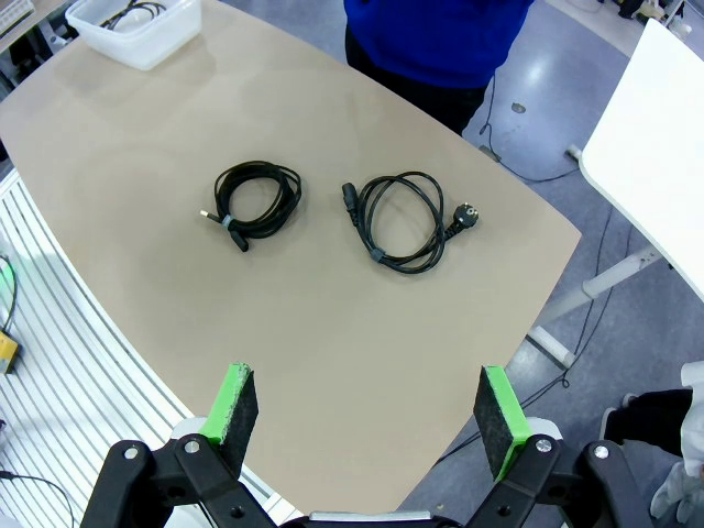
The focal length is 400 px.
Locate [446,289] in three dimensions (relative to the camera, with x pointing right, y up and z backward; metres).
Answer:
(0.129, -0.024, -0.548)

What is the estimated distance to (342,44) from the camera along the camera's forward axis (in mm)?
1977

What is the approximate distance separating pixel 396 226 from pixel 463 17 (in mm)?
383

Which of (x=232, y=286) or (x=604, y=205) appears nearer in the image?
(x=232, y=286)

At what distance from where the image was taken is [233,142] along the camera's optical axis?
0.612m

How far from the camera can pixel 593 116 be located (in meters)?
1.894

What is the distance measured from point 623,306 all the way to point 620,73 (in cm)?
178.5

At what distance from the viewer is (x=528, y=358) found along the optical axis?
56.11 inches

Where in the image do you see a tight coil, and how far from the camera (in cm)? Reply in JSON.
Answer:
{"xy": [253, 199], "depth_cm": 57.7}

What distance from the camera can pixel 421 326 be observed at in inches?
20.77

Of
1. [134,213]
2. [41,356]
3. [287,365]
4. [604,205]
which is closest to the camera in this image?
[287,365]

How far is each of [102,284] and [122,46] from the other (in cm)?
46.2

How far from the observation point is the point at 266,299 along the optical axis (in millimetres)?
526

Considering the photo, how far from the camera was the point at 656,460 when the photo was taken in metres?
1.265

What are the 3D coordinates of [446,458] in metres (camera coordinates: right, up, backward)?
(0.331, -0.665, -1.301)

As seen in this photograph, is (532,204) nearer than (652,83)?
Yes

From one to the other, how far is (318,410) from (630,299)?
167.1 cm

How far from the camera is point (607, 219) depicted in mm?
1657
